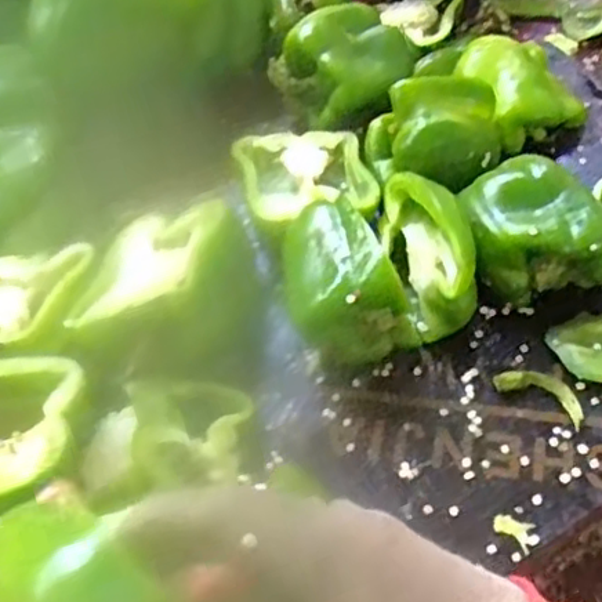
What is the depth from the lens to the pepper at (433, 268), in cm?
44.2
